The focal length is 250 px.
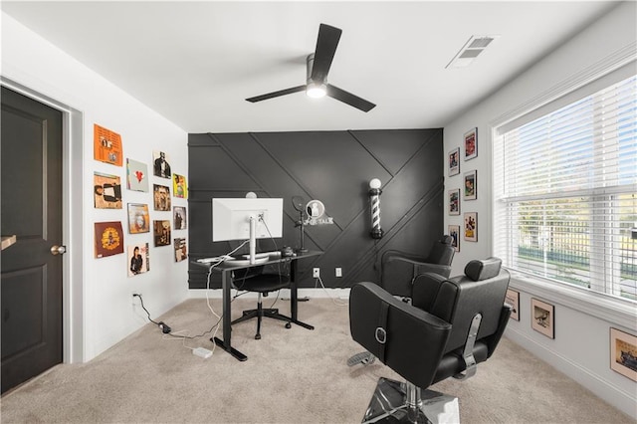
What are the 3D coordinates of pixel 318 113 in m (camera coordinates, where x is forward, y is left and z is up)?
(3.17, -0.01, 1.24)

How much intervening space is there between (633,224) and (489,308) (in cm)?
119

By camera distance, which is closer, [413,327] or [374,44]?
[413,327]

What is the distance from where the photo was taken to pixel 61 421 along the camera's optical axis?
4.90 ft

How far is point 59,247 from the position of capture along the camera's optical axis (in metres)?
2.03

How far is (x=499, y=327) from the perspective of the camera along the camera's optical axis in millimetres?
1405

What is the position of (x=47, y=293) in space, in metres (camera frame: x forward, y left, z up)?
(1.97, 2.13, -0.64)

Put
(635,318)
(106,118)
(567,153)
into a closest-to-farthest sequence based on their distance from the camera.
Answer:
(635,318), (567,153), (106,118)

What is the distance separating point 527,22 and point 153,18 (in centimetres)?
243

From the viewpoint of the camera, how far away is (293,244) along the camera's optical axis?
12.6ft

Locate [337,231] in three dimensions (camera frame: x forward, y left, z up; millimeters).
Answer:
(3814, -296, -296)

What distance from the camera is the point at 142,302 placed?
8.99 feet

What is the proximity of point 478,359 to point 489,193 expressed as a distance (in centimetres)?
197

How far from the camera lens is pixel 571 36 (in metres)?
1.80

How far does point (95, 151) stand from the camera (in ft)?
7.25

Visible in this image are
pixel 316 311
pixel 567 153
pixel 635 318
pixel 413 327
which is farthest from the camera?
pixel 316 311

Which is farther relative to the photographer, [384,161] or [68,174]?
[384,161]

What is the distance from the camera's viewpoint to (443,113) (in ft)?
10.4

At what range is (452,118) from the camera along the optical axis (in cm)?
336

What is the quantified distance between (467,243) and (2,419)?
165 inches

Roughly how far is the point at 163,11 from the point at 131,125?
1.55m

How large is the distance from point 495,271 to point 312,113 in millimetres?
2629

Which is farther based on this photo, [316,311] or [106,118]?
[316,311]
